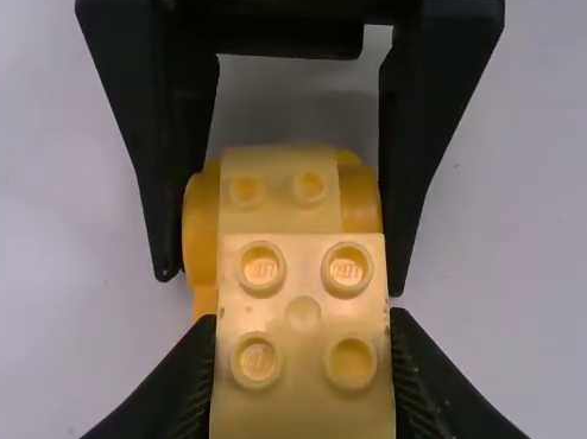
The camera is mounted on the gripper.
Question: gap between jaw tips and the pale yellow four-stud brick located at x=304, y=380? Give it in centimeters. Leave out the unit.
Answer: 1.3

